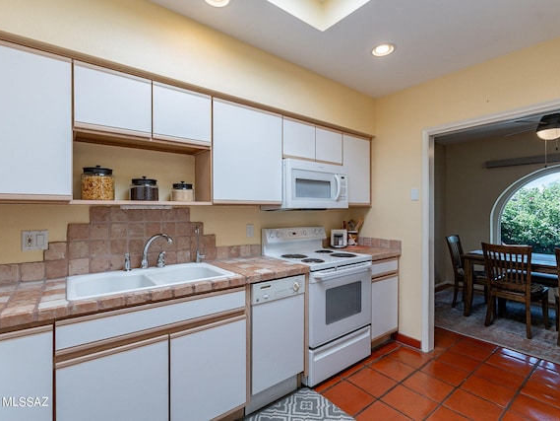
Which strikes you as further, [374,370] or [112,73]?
[374,370]

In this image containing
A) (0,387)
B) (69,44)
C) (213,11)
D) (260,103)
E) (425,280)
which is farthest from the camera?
(425,280)

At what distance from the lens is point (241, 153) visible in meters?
2.05

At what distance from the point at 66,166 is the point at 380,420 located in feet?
7.33

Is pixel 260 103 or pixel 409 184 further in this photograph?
pixel 409 184

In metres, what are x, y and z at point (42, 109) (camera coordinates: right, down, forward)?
(-1.11, -0.47, 1.37)

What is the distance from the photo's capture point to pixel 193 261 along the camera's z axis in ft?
7.02

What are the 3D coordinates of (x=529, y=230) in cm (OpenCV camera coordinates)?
(371, 29, 441)

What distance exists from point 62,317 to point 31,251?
0.65m

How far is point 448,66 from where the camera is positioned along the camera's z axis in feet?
7.76

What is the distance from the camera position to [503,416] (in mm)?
1816

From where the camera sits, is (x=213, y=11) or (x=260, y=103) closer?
(x=213, y=11)

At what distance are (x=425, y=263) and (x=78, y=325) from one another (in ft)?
8.39

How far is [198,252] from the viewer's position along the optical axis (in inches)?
84.3

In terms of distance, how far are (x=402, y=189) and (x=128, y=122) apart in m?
2.34

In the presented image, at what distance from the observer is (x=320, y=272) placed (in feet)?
6.88

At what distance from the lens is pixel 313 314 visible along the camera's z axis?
2.07 m

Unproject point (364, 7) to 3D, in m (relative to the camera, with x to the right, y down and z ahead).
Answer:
(0.48, -1.16, 1.69)

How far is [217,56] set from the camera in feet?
6.23

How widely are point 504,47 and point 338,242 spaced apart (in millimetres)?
1972

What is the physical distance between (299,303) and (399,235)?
1.36m

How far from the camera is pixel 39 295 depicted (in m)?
1.35

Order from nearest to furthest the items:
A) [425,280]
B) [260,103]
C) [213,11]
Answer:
1. [213,11]
2. [260,103]
3. [425,280]
